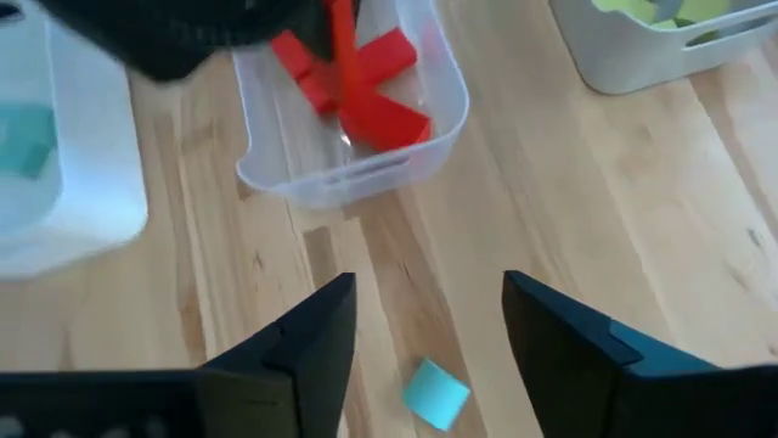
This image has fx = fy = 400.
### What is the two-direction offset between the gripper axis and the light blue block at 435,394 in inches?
Right: 0.5 in and down: 5.3 in.

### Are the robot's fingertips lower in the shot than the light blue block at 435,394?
No.

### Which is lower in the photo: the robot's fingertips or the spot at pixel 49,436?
The spot at pixel 49,436.

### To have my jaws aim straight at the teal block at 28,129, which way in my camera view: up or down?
Up.

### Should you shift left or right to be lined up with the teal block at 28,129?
Left.

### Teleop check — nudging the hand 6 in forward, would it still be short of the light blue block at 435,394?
No.

